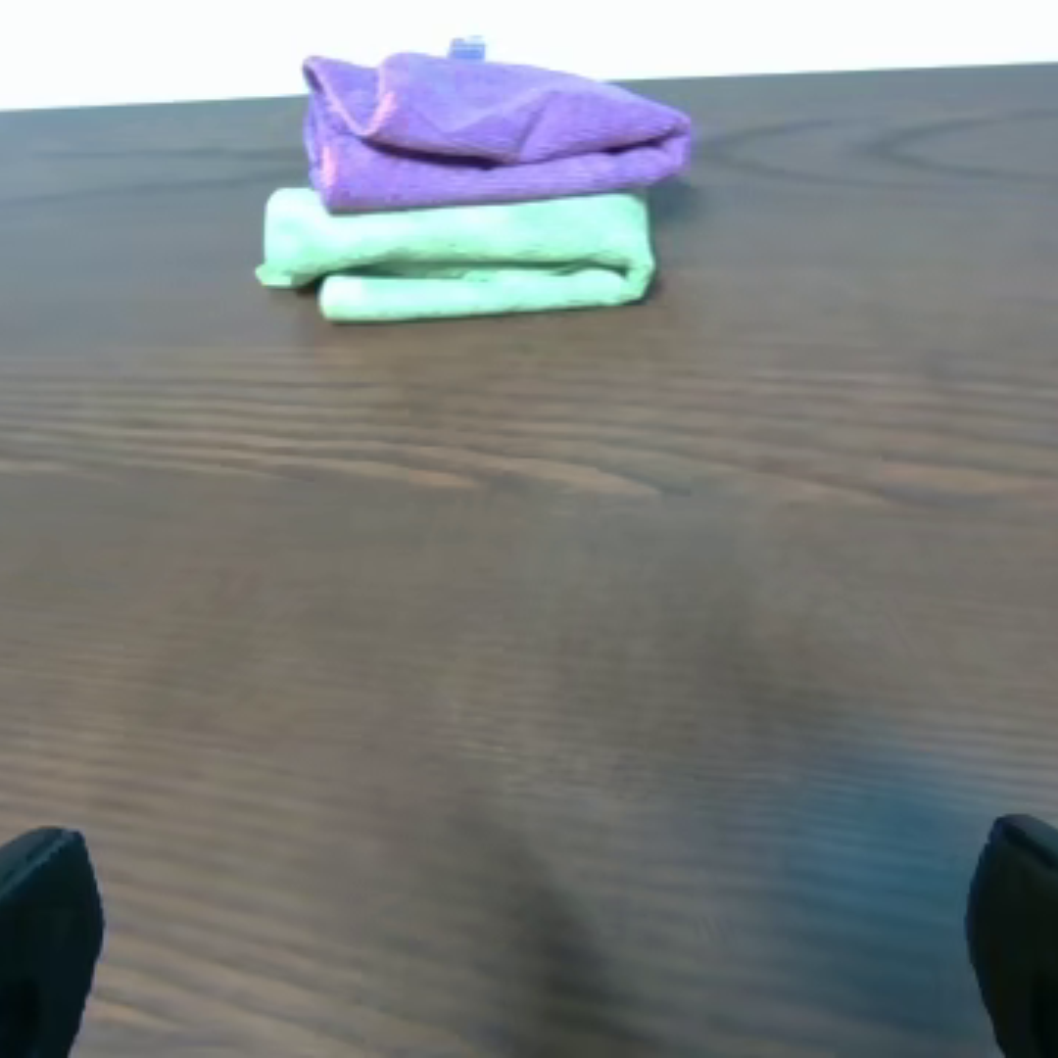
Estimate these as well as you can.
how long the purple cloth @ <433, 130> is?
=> Probably 15.0 cm.
